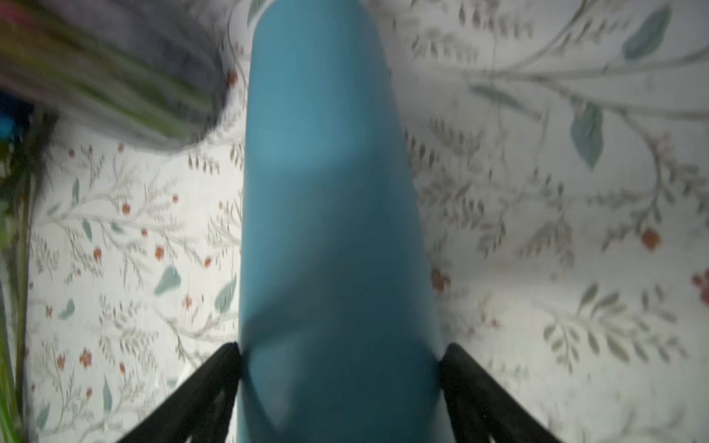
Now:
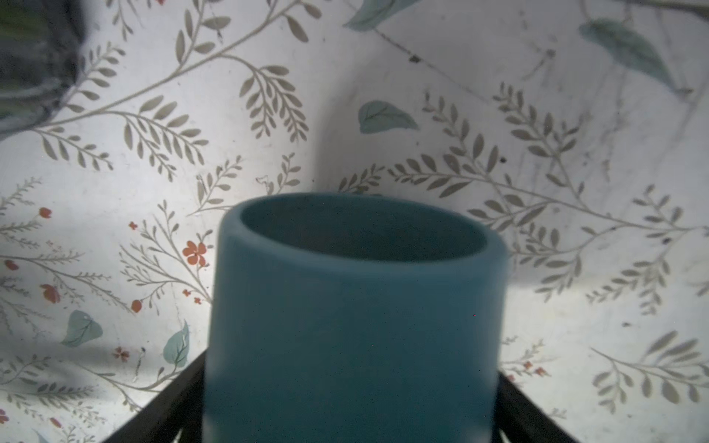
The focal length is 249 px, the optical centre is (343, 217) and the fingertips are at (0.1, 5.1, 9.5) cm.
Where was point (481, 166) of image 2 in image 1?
[425, 163]
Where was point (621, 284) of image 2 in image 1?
[539, 242]
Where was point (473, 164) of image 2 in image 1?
[420, 161]
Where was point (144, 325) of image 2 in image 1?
[208, 278]
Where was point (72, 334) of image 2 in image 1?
[161, 285]
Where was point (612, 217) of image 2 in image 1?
[517, 191]
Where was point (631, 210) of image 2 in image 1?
[528, 187]
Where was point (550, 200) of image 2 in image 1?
[472, 182]
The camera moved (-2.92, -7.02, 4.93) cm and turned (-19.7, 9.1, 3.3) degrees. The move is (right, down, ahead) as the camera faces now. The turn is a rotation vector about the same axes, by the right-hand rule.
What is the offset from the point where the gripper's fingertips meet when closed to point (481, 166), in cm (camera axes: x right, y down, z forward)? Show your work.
Match in image 1: (425, 163)
Lens distortion: small
Without the rotation = (425, 163) rotated by (19.7, -9.1, -3.3) degrees = (385, 62)
Shift in y = 62 − 166 = -104 px
Pixels from centre = 62 − 217 = -155 px
Depth = (focal length × move down − pixels from centre × move ahead) / shift = (249 × (-7.02) − (-155) × 4.93) / (-104) = (-1747.98 − (-764.15)) / (-104) = -983.83 / (-104) = 9.5 cm
Right of the camera = (x − centre x) × depth / focal length = (481 − 343) × 9.5 / 249 = 5.3 cm
Down from the camera = (y − centre y) × depth / focal length = (166 − 217) × 9.5 / 249 = -1.9 cm
From the fingertips = (right, down, depth) − fingertips = (5.3, -1.9, 9.5) − (0.1, 5.1, 9.5) = (5.2, -7.0, 0.0) cm
Between the fingers? no
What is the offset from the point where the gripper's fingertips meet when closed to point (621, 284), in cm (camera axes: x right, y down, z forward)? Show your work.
Match in image 1: (539, 242)
Lens distortion: small
Without the rotation = (539, 242) rotated by (19.7, -9.1, -3.3) degrees = (485, 147)
Shift in y = 147 − 284 = -137 px
Pixels from centre = 147 − 217 = -70 px
Depth = (focal length × move down − pixels from centre × move ahead) / shift = (249 × (-7.02) − (-70) × 4.93) / (-137) = (-1747.98 − (-345.1)) / (-137) = -1402.88 / (-137) = 10.2 cm
Right of the camera = (x − centre x) × depth / focal length = (621 − 343) × 10.2 / 249 = 11.4 cm
Down from the camera = (y − centre y) × depth / focal length = (284 − 217) × 10.2 / 249 = 2.7 cm
From the fingertips = (right, down, depth) − fingertips = (11.4, 2.7, 10.2) − (0.1, 5.1, 9.5) = (11.3, -2.4, 0.7) cm
Between the fingers? no
